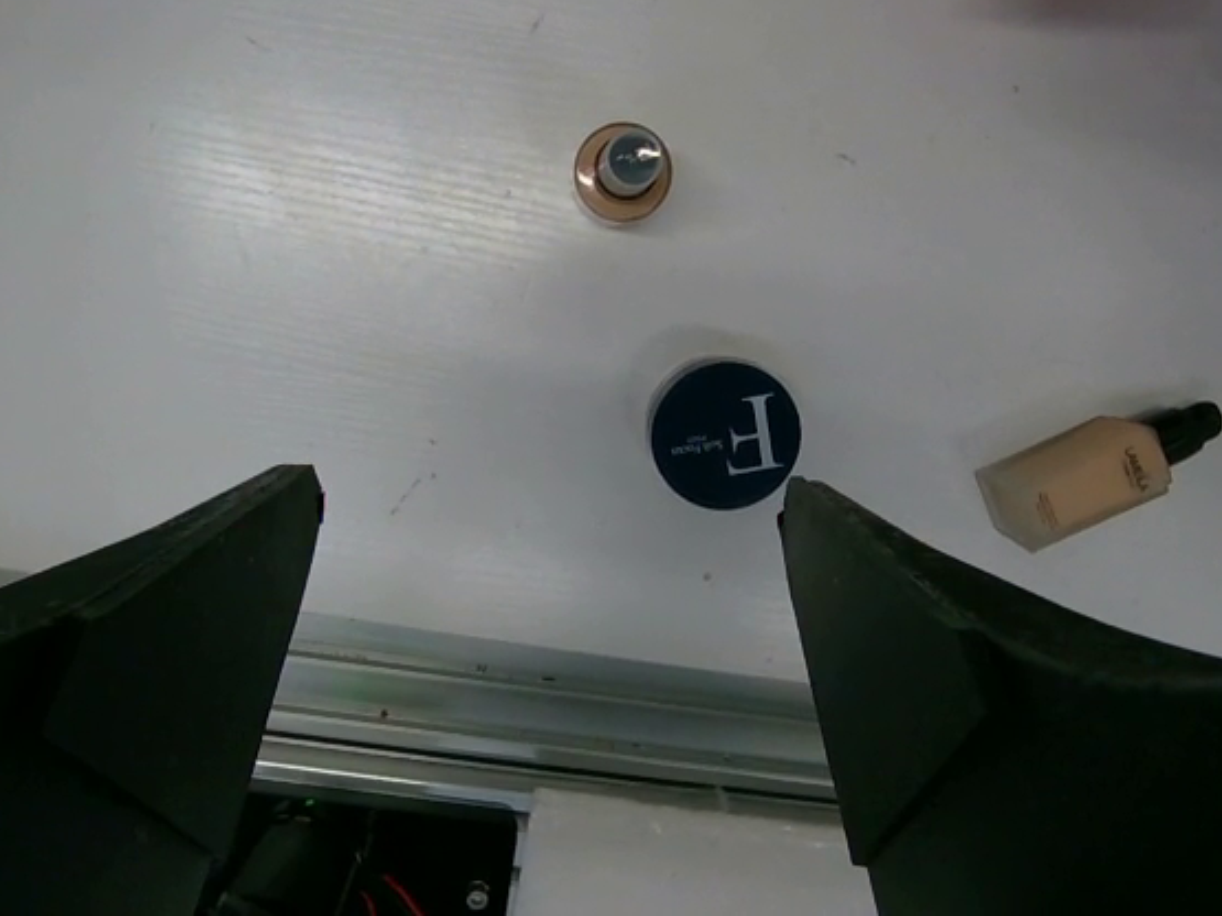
**Question:** I'm curious how wide the bottle located at [1099, 470] is. Use m.
**Answer:** Roughly 0.038 metres.

**Question:** What's your best estimate of how long the bottle located at [1099, 470] is, in m?
**Answer:** 0.104 metres, roughly.

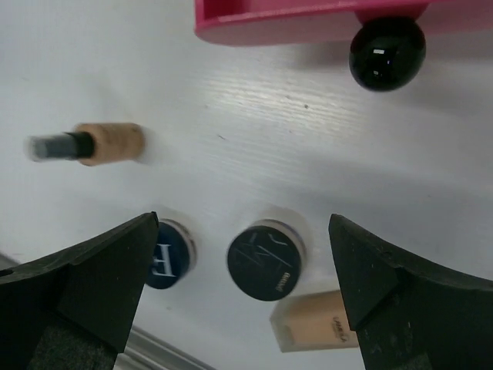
**Question:** I'm curious how wide the beige bottle located at [95, 144] is. Use m.
**Answer:** Roughly 0.034 metres.

**Question:** What's your best estimate of how long the beige bottle located at [95, 144] is, in m?
**Answer:** 0.095 metres, roughly.

